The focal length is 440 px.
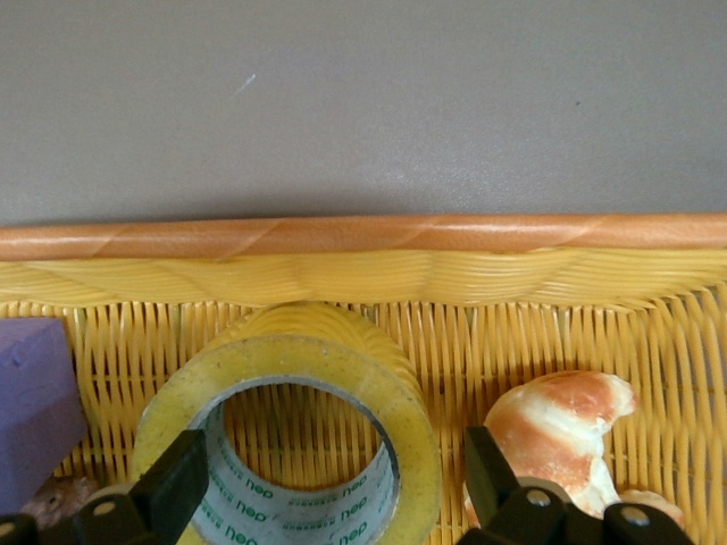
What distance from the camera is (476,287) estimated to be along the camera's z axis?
16.7 centimetres

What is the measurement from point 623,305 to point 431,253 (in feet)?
0.338

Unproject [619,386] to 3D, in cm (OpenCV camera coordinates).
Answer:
(10.0, 4.4, 17.2)

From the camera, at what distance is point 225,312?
195 mm

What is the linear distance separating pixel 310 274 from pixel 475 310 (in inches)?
3.18

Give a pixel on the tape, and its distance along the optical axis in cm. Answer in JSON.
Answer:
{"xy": [298, 437], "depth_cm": 20.5}

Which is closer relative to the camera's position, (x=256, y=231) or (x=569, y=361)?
(x=256, y=231)

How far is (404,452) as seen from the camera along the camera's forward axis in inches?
6.04

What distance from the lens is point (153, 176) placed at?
7.71 inches

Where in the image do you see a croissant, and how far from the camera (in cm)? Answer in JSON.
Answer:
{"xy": [560, 428], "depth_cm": 16.4}

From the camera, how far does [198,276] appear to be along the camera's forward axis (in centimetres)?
15.0

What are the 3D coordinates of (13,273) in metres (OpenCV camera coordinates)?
(-0.114, 0.000, 0.140)

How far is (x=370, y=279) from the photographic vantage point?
159 millimetres

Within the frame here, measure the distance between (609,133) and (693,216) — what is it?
7.5 centimetres

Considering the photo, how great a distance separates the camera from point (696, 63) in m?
0.185

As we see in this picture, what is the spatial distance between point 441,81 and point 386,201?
5.6cm

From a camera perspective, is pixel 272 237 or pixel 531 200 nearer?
pixel 272 237

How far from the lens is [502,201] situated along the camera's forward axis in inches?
7.66

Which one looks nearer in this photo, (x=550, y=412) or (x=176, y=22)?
(x=550, y=412)
